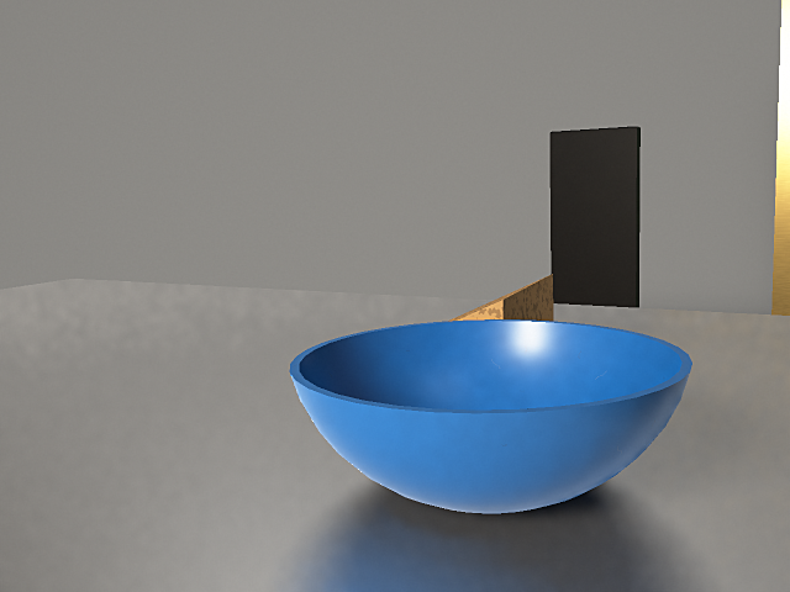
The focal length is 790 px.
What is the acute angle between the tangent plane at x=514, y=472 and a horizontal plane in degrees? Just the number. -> 56
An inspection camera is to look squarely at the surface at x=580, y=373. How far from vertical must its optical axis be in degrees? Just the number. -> 60
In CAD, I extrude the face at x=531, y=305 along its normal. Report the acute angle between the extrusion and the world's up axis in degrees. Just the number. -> 90
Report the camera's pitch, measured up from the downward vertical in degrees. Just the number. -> 81
